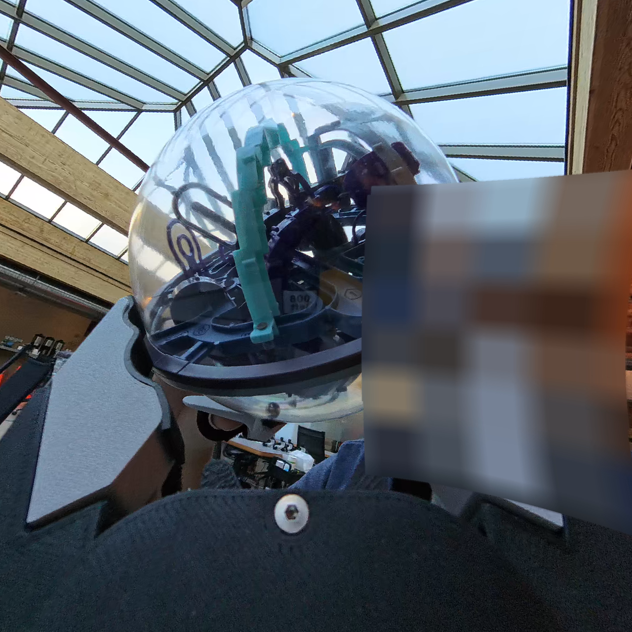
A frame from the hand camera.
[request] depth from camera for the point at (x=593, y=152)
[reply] 1.920 m
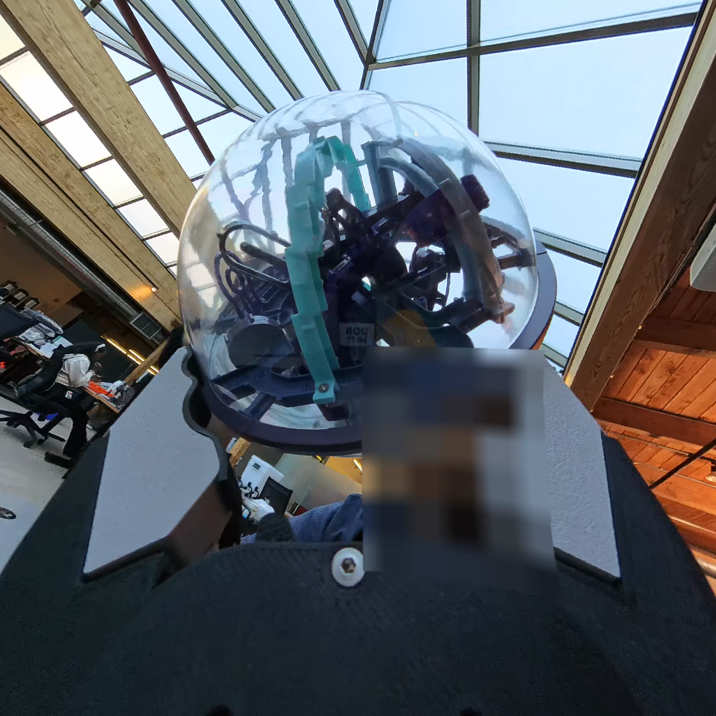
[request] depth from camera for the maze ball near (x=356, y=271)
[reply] 0.097 m
